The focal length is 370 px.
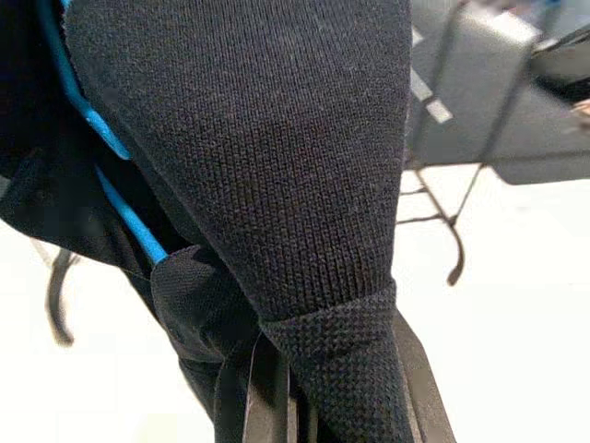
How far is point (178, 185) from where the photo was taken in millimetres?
68

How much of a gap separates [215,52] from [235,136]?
17mm

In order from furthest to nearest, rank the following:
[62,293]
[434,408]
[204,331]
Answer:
[62,293], [204,331], [434,408]

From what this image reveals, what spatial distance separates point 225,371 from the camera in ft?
0.28

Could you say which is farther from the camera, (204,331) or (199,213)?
(204,331)

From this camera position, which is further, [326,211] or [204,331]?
[204,331]

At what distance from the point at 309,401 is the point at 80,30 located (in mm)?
82

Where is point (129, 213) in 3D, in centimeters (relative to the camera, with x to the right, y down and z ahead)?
(-6.0, 0.0, 13.6)

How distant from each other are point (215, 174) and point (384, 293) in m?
0.04

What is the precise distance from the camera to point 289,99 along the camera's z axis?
66mm

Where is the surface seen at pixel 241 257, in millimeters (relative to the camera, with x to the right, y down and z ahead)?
(-9, 8, 65)

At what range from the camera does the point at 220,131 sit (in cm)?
6.4

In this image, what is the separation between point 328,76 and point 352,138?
0.041 ft

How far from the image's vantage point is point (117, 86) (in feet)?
0.23

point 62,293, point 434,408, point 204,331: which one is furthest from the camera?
point 62,293

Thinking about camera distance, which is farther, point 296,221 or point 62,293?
point 62,293

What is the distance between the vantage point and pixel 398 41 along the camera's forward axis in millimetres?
73

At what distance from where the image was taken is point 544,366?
2.771 ft

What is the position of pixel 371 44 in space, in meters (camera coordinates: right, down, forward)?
(0.015, -0.032, 0.071)

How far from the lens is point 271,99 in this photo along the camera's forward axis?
0.07 m

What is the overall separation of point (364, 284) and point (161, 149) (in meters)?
0.04

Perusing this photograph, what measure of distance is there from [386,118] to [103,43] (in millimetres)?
56

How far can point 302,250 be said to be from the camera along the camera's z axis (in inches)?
2.46
